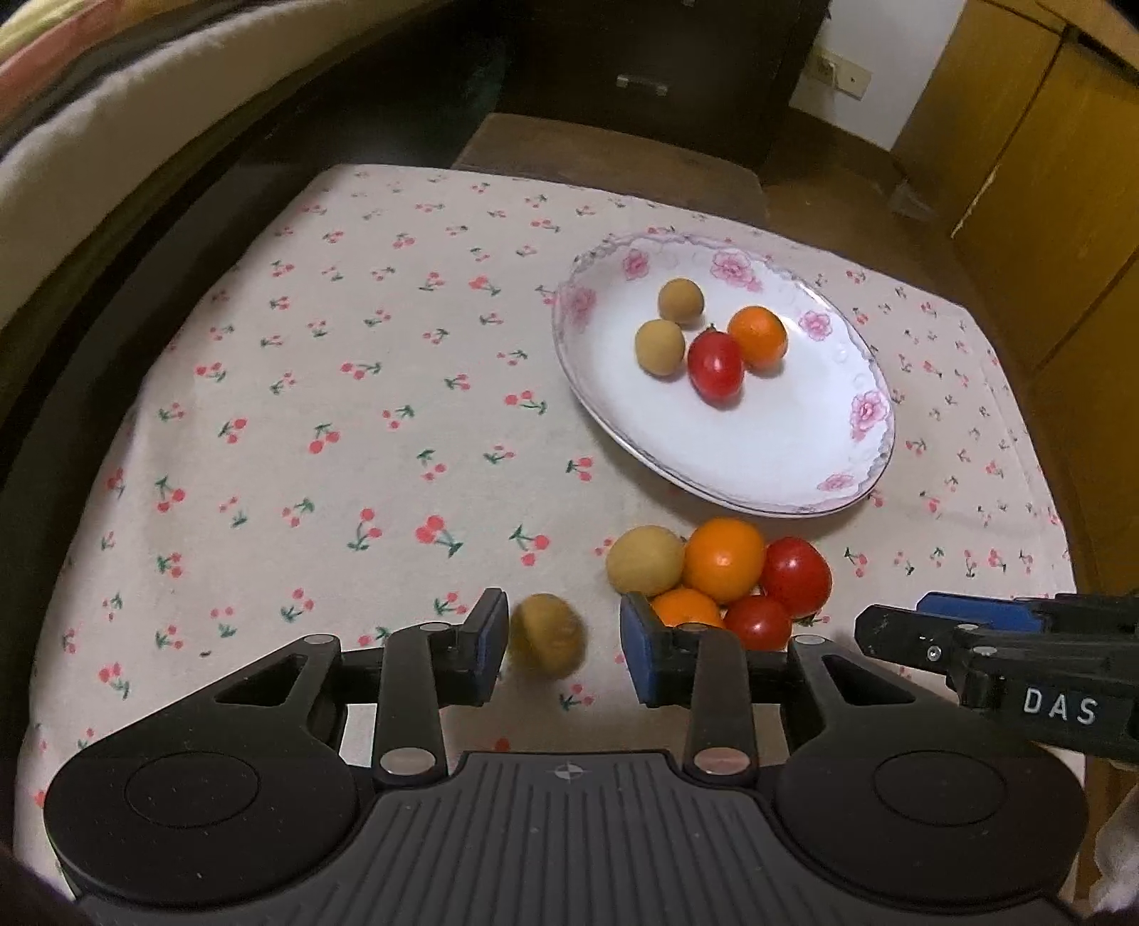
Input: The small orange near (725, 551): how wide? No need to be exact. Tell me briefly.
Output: 3 centimetres, roughly.
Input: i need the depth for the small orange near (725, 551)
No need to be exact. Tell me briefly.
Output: Approximately 20 centimetres.
